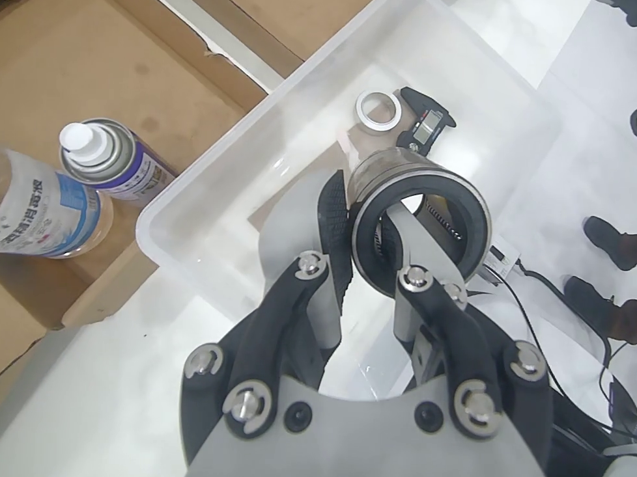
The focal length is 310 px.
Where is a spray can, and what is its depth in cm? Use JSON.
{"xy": [101, 153], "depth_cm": 17.6}
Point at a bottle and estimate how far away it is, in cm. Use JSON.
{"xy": [43, 219], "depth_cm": 17.8}
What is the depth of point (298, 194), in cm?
12.0
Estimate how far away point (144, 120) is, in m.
0.281
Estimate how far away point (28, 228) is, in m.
0.170
